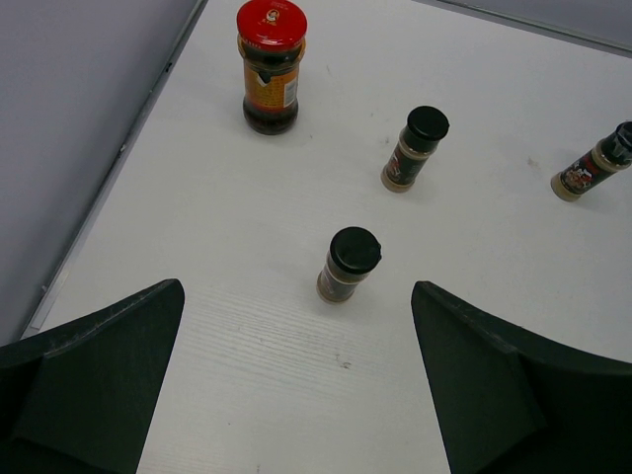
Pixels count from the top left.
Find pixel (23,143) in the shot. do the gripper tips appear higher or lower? lower
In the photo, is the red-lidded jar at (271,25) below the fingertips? no
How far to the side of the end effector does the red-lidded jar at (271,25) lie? left by 3.4 cm
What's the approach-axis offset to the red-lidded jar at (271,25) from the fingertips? 29.8 cm
